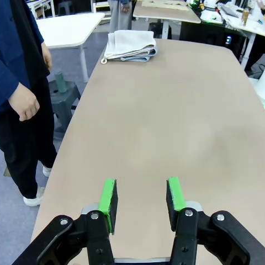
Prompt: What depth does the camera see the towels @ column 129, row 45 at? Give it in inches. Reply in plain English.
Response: In this image, the depth of the towels @ column 129, row 45 is roughly 29.4 inches.

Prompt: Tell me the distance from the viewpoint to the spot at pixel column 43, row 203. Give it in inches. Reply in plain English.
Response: Along the camera's viewing axis, the spot at pixel column 43, row 203 is 14.6 inches out.

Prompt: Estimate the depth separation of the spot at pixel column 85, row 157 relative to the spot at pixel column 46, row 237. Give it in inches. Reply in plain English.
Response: From the camera, the spot at pixel column 85, row 157 is more distant than the spot at pixel column 46, row 237 by 14.4 inches.

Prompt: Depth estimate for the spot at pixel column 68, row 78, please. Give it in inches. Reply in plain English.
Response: The spot at pixel column 68, row 78 sits 88.1 inches from the camera.

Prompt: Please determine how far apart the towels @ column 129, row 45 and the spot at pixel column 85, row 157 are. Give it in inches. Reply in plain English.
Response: The Euclidean distance from the towels @ column 129, row 45 to the spot at pixel column 85, row 157 measures 20.1 inches.

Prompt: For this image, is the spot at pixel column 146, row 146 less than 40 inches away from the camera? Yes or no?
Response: Yes

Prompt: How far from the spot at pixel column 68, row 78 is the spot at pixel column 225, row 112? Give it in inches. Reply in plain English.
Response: The distance from the spot at pixel column 225, row 112 to the spot at pixel column 68, row 78 is 81.1 inches.

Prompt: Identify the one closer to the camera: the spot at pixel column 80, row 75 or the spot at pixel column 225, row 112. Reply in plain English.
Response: Of the spot at pixel column 80, row 75 and the spot at pixel column 225, row 112, the lower depth value goes to the spot at pixel column 225, row 112.

